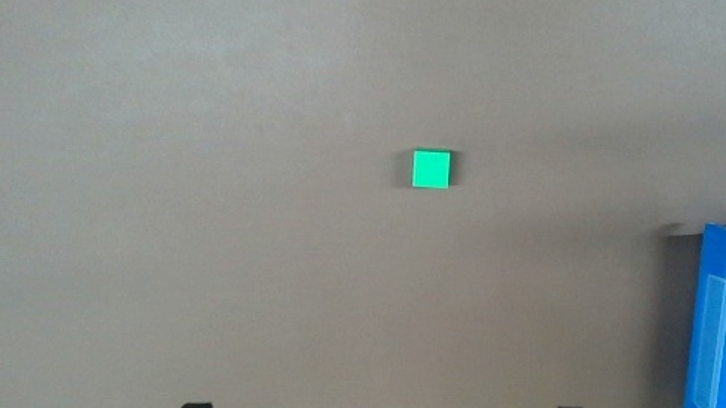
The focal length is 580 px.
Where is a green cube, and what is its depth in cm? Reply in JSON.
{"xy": [433, 162], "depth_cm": 57.0}
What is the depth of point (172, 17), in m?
0.576
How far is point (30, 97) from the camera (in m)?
0.599
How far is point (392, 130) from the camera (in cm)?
59.6
